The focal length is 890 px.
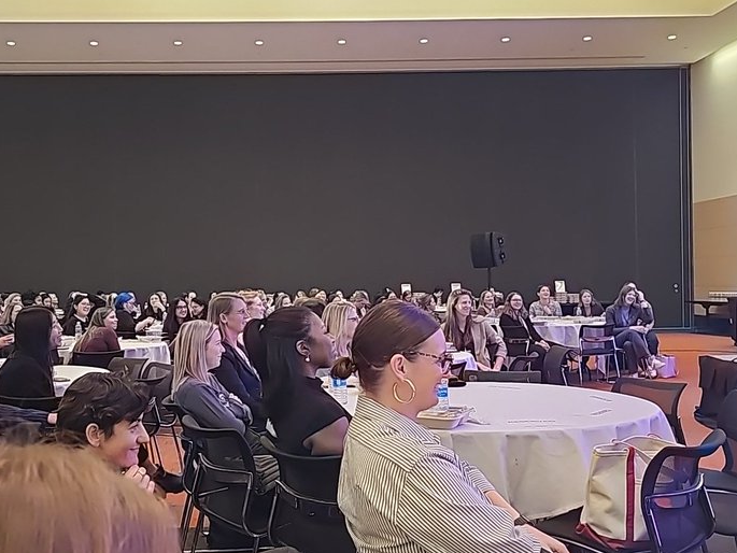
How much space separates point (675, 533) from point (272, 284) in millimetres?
15016

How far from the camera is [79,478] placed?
0.70 metres

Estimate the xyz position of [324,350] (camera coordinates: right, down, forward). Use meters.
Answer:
(-0.18, 0.29, 3.54)

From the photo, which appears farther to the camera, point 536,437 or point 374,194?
point 374,194

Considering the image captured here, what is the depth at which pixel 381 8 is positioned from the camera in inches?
552

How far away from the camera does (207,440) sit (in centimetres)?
377

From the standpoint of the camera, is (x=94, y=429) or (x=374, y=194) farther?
(x=374, y=194)

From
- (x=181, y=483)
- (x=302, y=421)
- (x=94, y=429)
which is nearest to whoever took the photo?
(x=94, y=429)

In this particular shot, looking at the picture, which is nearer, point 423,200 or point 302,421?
point 302,421

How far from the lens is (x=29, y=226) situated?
1740 cm

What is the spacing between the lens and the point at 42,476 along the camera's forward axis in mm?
689

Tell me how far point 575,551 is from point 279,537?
1173 mm

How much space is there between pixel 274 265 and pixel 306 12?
5.73 meters

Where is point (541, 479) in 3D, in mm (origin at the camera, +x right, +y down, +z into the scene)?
(714, 841, 3750)

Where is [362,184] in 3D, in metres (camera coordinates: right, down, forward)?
(-0.14, -1.89, 18.23)

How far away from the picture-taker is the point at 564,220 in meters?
18.3

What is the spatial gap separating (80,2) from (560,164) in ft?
32.5

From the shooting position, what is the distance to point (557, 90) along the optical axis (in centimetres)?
1840

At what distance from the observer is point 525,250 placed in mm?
18236

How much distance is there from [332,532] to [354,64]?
49.1 ft

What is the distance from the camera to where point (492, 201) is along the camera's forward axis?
1833 centimetres

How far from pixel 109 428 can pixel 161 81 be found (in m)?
16.2

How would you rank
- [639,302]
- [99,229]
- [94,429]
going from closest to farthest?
[94,429], [639,302], [99,229]
